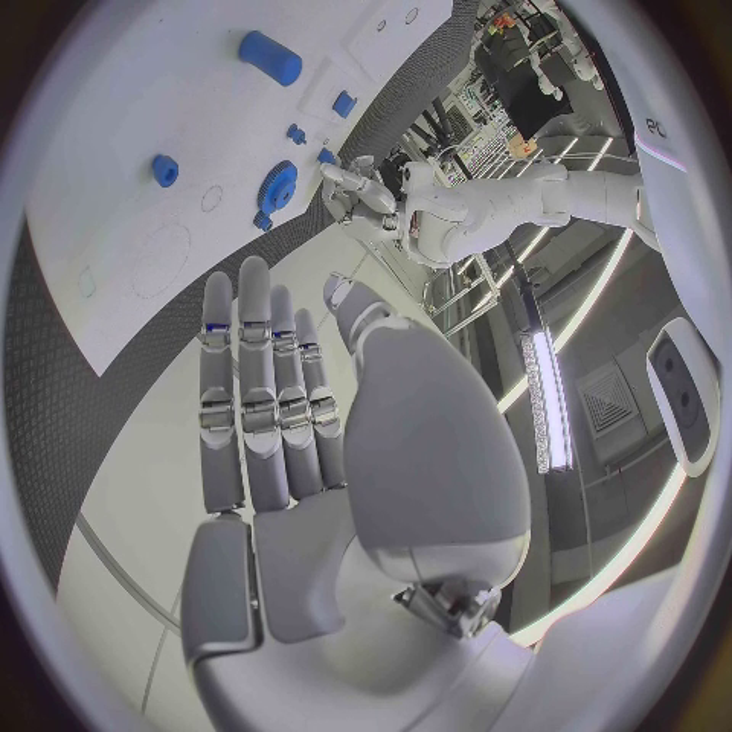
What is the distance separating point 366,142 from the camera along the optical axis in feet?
1.173

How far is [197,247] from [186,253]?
1.5 cm

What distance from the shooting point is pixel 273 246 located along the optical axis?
386 mm

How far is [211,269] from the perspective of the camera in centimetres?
22.3

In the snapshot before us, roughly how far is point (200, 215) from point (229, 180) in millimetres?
38

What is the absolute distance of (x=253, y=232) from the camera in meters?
0.264

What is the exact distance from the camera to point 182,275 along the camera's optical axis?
0.170m

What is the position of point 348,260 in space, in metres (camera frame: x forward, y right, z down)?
(1.350, -0.075, -0.588)

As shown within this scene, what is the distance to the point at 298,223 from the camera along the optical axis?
1.357ft

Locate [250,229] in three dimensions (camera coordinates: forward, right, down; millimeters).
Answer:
(248, -156, -158)

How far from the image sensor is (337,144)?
27.0cm

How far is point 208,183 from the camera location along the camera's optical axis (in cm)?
12.2

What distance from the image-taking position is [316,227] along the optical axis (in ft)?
1.868

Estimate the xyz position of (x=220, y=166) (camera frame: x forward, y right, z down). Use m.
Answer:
(0.121, -0.119, -0.137)

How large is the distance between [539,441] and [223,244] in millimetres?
846
